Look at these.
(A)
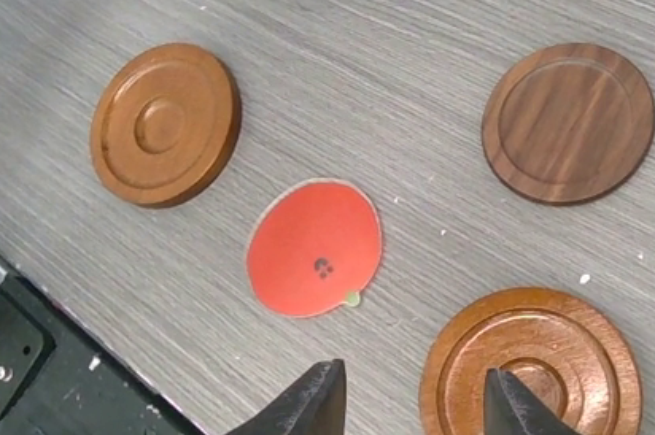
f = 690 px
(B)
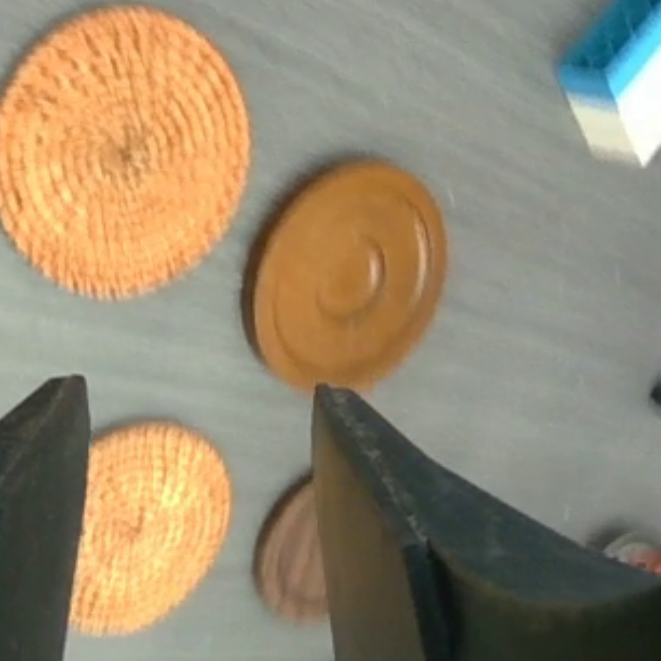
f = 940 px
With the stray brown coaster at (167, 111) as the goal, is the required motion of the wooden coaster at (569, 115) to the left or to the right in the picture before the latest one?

left

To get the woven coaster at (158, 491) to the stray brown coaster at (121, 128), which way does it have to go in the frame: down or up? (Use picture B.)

up

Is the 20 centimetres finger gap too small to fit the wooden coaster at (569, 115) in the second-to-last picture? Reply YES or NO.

NO

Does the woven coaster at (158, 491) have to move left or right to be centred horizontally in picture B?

right

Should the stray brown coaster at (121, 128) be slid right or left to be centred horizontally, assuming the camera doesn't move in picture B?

right

